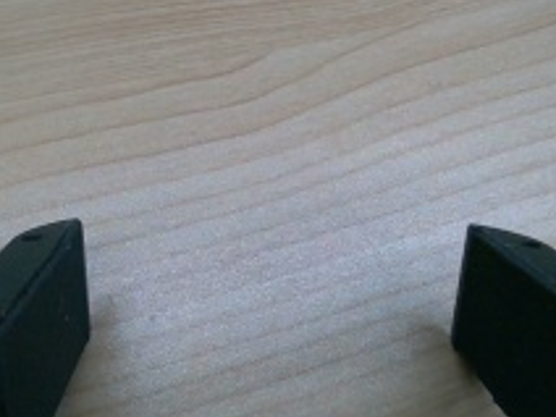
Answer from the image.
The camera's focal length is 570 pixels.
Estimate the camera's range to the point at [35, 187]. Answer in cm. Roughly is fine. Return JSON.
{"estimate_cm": 12}

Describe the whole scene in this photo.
The view looks down at a pale surface with wavy wood grain running across it. A dark gripper finger shows at the lower left edge and another at the lower right edge. Nothing is resting on the surface between them.

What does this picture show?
It shows a bare, light wood-grain surface between two dark gripper fingers.

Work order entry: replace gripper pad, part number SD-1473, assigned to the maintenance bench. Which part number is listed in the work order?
The part number listed is SD-1473.

